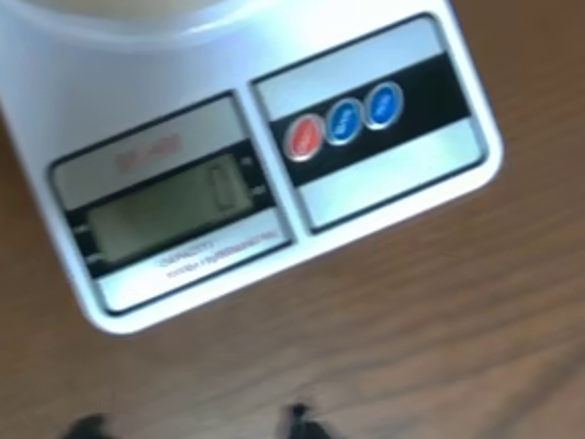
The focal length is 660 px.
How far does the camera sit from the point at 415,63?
0.753 ft

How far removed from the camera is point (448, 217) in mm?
246

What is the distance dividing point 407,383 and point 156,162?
0.12 m

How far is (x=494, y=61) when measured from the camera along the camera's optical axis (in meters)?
0.26

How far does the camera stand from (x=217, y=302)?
0.23 metres

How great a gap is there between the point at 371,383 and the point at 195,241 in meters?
0.08

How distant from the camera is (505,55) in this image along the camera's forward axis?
25.6cm

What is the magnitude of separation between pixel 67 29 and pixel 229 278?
0.322ft

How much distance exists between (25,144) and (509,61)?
0.18 meters

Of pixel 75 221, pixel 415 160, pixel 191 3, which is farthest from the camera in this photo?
pixel 415 160

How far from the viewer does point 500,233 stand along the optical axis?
0.814 feet

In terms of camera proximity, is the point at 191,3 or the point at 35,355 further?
the point at 35,355

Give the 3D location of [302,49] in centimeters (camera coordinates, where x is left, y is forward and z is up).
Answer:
(-0.3, 22.3, 5.7)

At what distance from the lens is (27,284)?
0.728 ft

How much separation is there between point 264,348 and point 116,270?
0.195 ft

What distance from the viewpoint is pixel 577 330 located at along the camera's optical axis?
0.25 meters

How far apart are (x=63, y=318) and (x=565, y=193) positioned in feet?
0.61

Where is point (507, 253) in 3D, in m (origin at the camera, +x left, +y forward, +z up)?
(-0.075, 0.248, -0.012)

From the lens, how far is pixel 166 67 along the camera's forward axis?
8.46 inches

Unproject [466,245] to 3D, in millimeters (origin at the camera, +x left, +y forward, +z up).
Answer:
(-61, 246, -9)

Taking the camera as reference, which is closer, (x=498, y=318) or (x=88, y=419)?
(x=88, y=419)

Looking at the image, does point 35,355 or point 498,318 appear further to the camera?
point 498,318

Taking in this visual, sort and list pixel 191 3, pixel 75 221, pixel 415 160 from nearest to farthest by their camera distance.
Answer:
pixel 191 3, pixel 75 221, pixel 415 160
